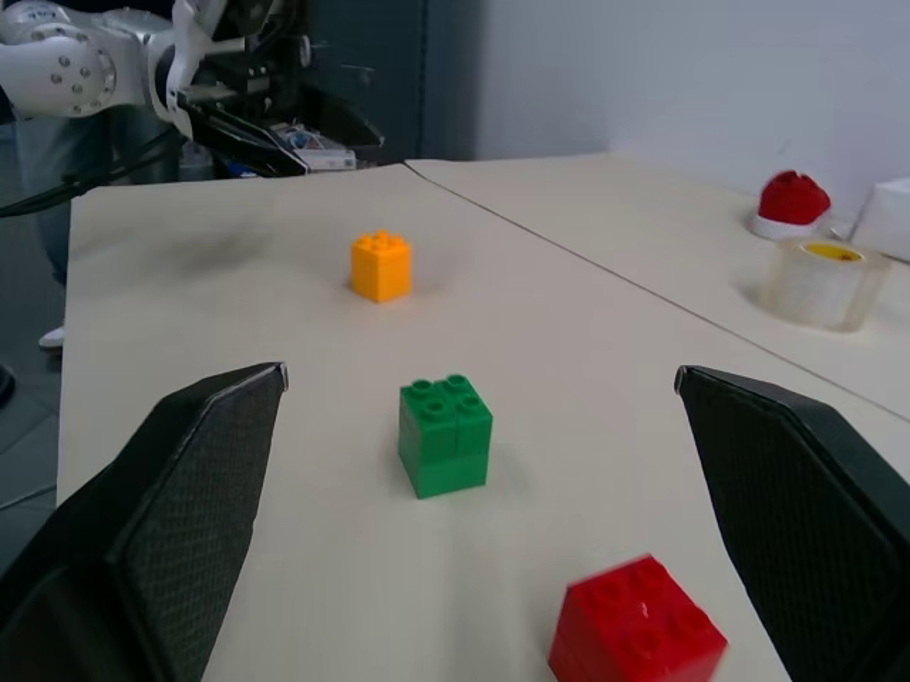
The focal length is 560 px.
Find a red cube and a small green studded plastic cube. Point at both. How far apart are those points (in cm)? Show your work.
Red cube: pixel (630, 628), depth ≈ 14.8 cm
Small green studded plastic cube: pixel (444, 418), depth ≈ 22.0 cm
Difference across the image ≈ 6.8 cm
Depth difference = 22.0 − 14.8 = 7.2 cm
Straight-line distance = √(difference across the image² + depth difference²) = √(6.8² + 7.2²) = 9.9 cm
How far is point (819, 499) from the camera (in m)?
0.064
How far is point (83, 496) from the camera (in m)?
0.059
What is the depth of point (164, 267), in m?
0.424
